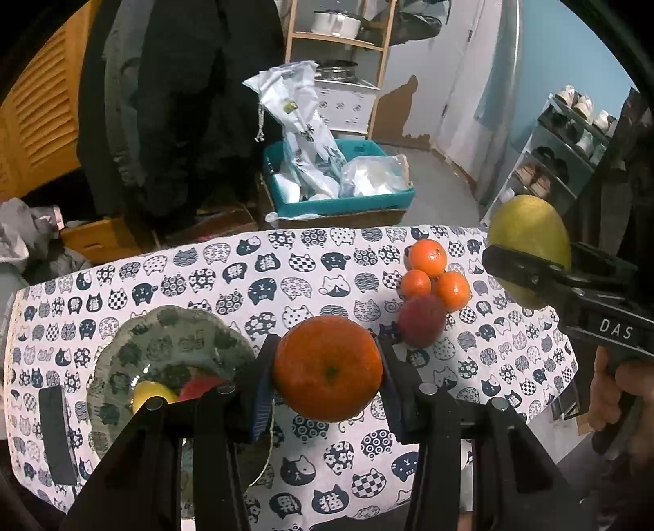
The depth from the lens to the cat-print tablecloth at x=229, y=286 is 32.9 centimetres.
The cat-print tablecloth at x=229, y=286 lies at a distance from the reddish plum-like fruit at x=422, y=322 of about 26.3 centimetres.
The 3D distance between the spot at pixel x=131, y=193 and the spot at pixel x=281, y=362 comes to 62.0 centimetres.
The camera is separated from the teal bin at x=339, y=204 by 52.2 centimetres.
